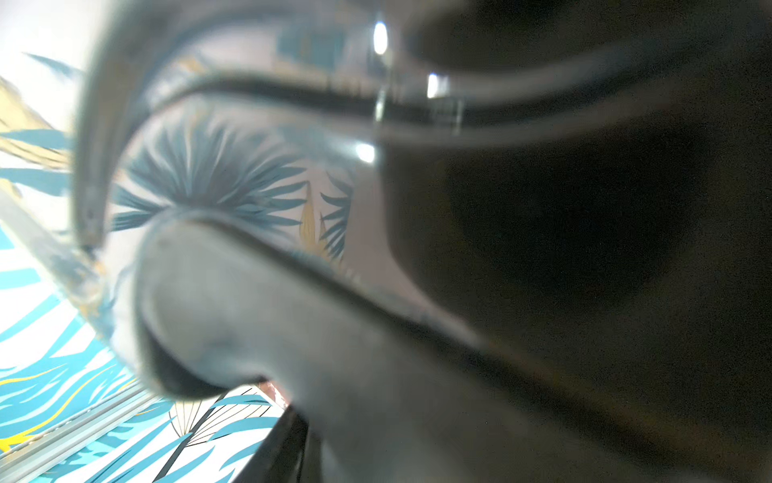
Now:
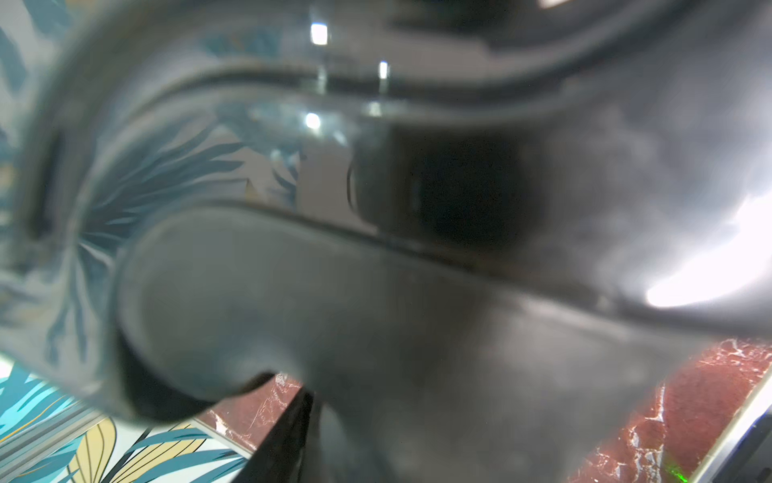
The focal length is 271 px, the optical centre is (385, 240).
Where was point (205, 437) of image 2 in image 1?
[269, 405]
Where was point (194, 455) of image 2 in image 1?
[260, 419]
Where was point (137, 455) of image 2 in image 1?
[217, 411]
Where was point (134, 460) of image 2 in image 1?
[215, 415]
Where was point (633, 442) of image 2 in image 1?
out of view
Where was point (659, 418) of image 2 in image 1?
out of view
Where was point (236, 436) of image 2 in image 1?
hidden
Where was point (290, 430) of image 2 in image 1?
on the gripper
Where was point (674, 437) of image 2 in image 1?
out of view
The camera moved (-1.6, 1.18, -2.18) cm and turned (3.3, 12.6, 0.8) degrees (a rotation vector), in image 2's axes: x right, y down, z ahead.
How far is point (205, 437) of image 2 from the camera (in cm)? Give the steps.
Match in image 1: (269, 405)
Lens distortion: small, but non-square pixels can throw off triangulation
Depth ≈ 47.5 cm
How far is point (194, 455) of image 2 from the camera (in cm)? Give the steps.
Match in image 1: (260, 419)
Lens distortion: small, but non-square pixels can throw off triangulation
Depth ≈ 44.9 cm
